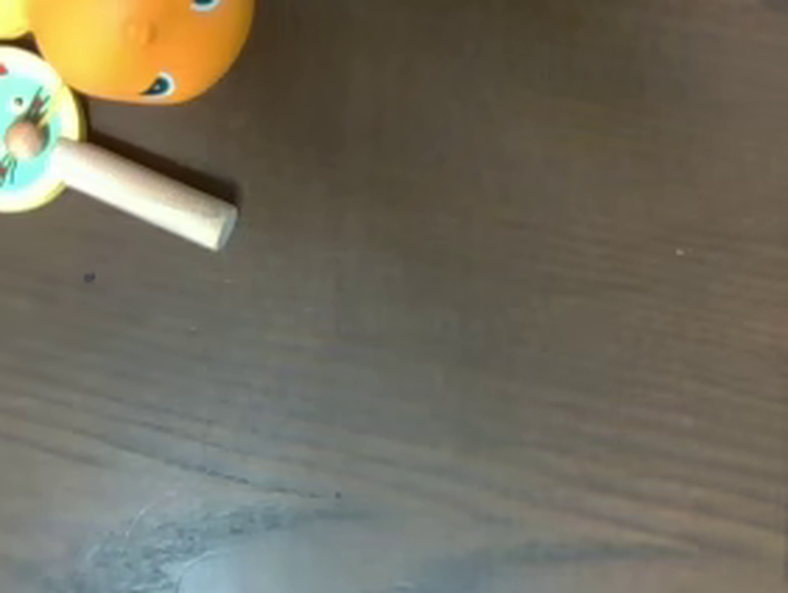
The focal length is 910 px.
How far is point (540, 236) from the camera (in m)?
0.30
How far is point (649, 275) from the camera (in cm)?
29.9
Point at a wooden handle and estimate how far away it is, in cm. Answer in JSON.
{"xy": [113, 180], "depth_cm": 27.7}
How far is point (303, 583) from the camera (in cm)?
30.3
